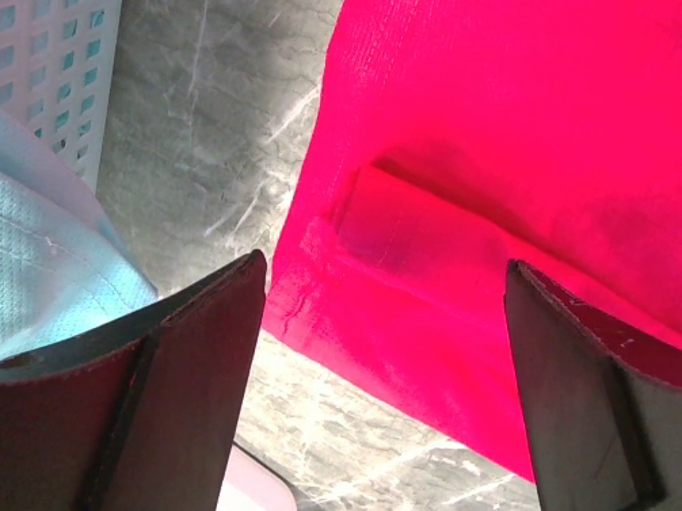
Hey, is the red cloth located at (583, 82) within 1.3 in of your fingertips right now?
A. No
B. Yes

A

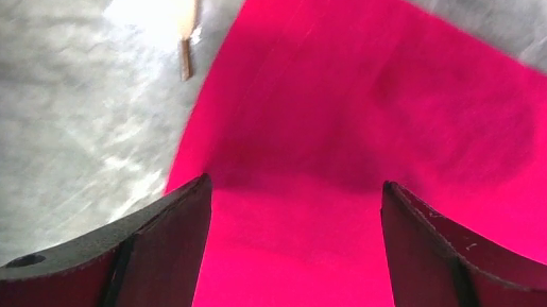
Hey, is the red cloth located at (340, 89) within 3.2 in of your fingertips right now?
A. Yes
B. No

A

